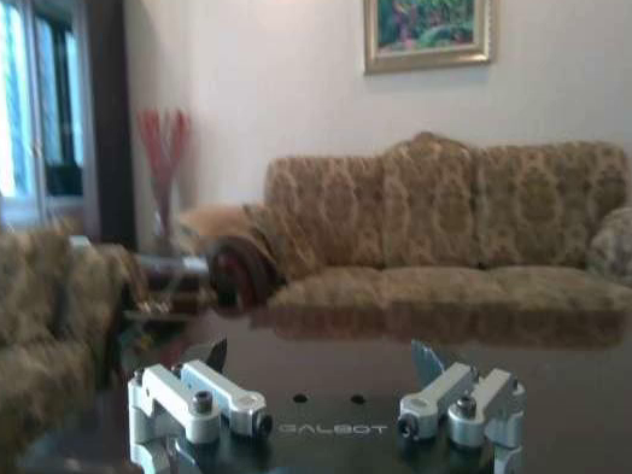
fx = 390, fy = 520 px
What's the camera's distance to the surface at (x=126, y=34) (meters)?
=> 2.94
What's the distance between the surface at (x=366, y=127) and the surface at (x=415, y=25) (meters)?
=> 0.58
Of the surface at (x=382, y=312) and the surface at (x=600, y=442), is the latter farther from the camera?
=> no
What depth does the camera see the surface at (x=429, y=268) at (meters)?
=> 2.18
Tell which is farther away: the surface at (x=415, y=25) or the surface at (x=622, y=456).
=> surface at (x=415, y=25)
